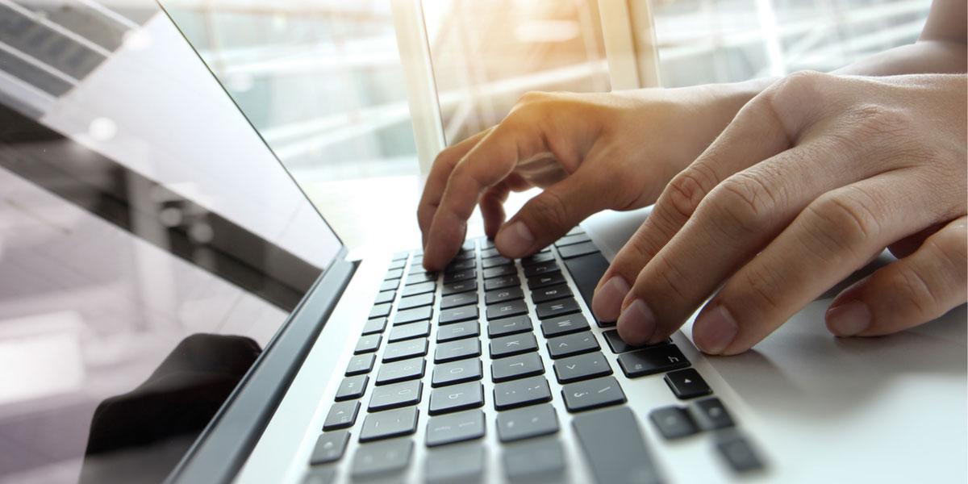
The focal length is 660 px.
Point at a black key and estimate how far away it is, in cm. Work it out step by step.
Pixel: (652, 361)
Edges: (619, 365), (684, 356)
Size in the image = √((684 - 619)² + (365 - 356)²) = 66 px
True size ≈ 1.6 cm
Depth = focal length · true size / size in the image = 660 · 1.6 / 66 = 16.0 cm
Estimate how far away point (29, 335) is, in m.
0.163
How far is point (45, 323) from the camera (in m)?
0.168
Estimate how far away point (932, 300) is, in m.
0.148
